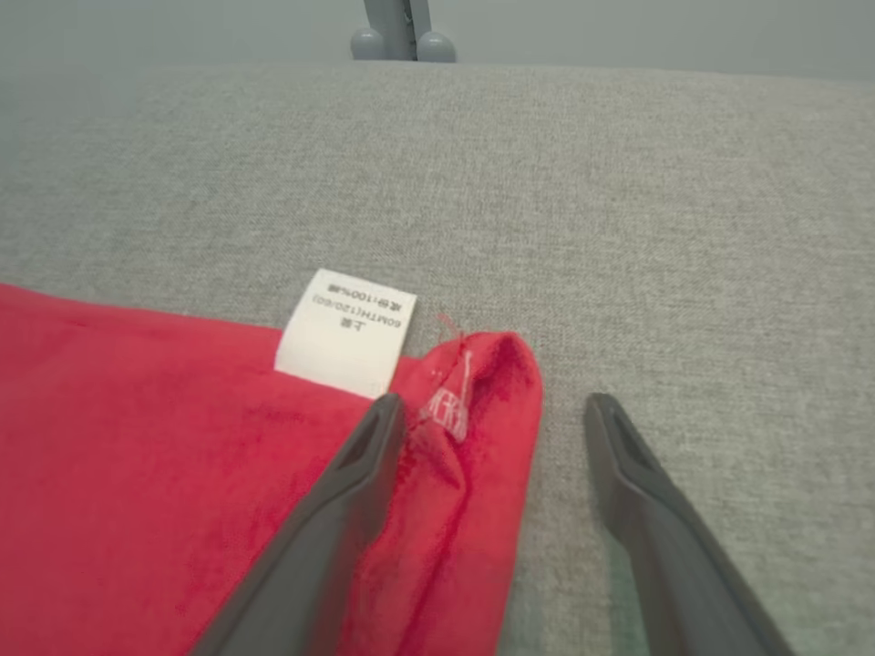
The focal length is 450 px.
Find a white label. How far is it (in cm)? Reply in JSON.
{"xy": [346, 332], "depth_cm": 10.6}
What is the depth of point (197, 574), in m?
0.083
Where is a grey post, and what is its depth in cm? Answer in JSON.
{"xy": [398, 31], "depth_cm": 47.6}
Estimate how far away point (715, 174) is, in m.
0.147
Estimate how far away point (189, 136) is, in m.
0.167
